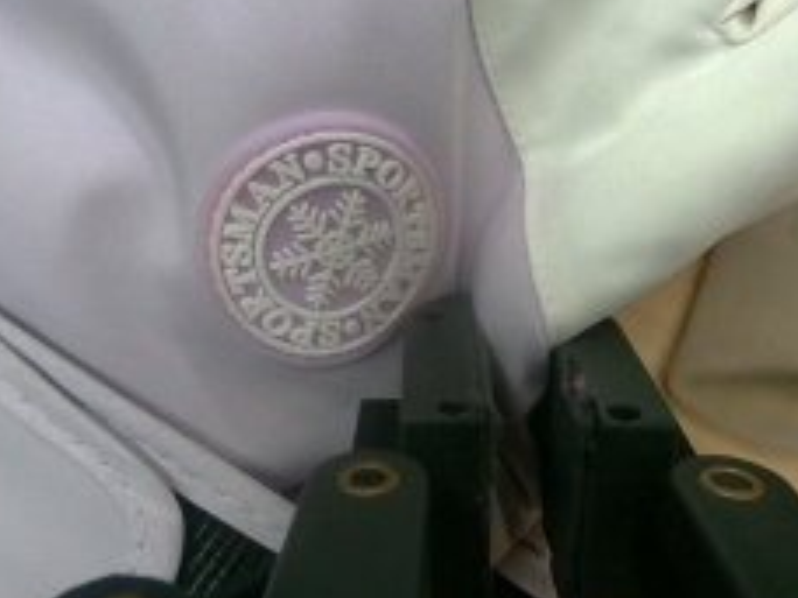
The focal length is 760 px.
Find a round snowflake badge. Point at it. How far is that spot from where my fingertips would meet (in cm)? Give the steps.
Where the fingertips would meet: at (489, 372), depth ≈ 11.2 cm
Round snowflake badge: at (323, 243), depth ≈ 8.9 cm
Forward = object depth − fingertip depth = 8.9 − 11.2 = -2.3 cm
Right of the fingertips ≈ -2.1 cm
Down from the fingertips ≈ -1.6 cm
Distance = √(forward² + right² + down²) = √((-2.3)² + (-2.1)² + (-1.6)²) = 3.5 cm
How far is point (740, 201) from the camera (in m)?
0.090
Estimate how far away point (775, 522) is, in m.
0.065
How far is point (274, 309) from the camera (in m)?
0.090
